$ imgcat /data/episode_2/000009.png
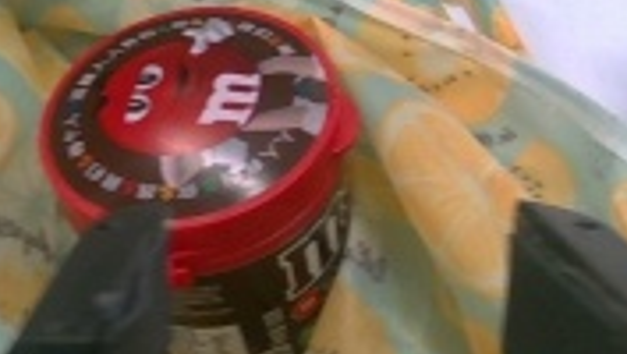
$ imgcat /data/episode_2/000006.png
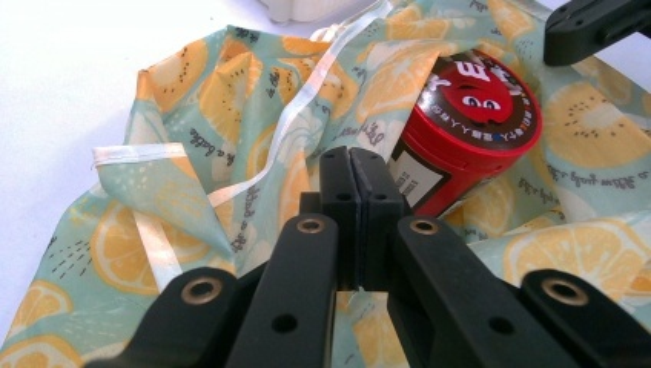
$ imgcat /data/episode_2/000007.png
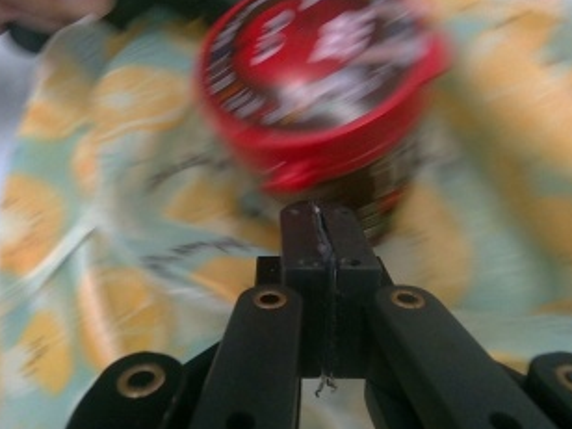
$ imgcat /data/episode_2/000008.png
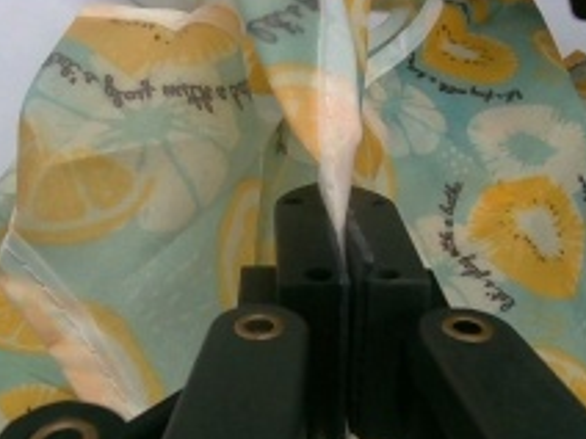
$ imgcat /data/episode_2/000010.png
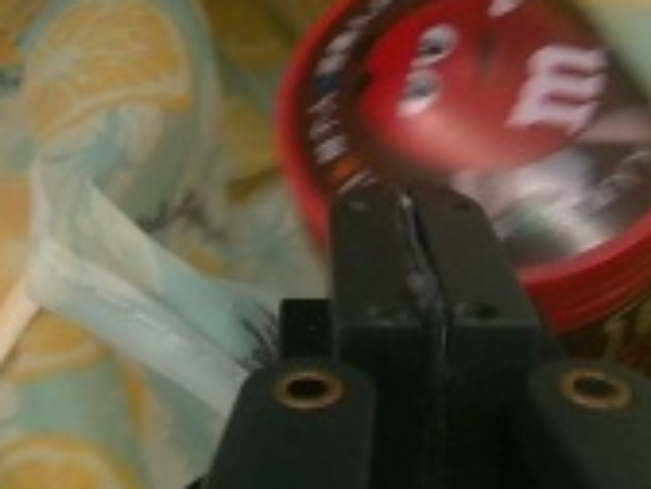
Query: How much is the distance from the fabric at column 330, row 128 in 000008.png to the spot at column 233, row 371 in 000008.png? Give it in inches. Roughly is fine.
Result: 2 in
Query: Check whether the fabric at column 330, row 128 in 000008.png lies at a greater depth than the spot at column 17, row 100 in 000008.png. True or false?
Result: false
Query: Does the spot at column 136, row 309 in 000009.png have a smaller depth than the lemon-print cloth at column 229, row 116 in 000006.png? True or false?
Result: true
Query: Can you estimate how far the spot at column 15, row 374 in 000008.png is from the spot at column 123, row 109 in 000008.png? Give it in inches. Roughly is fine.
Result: 4 in
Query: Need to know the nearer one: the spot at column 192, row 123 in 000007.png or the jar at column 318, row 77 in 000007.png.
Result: the jar at column 318, row 77 in 000007.png
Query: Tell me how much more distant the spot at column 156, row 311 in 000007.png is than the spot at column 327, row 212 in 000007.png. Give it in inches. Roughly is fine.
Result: 2 in
